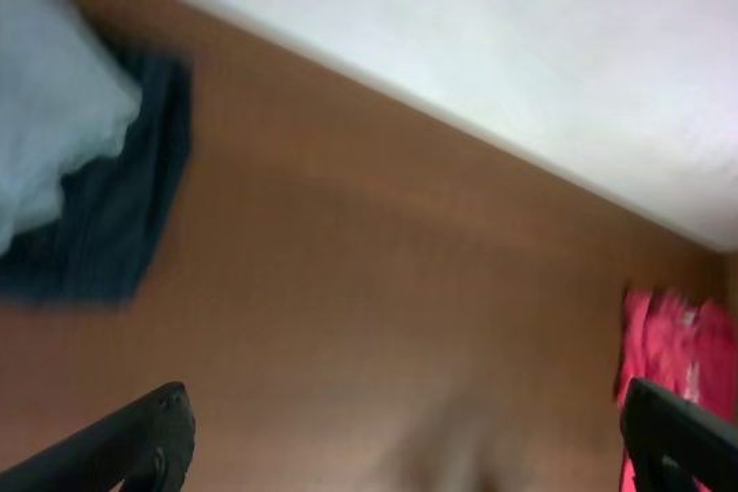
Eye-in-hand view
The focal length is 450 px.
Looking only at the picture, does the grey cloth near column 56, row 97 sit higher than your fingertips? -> yes
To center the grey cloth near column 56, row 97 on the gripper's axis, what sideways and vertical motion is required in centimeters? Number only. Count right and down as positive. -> -25.7, -2.9
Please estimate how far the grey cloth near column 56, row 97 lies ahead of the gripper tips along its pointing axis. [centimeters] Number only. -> 26.1
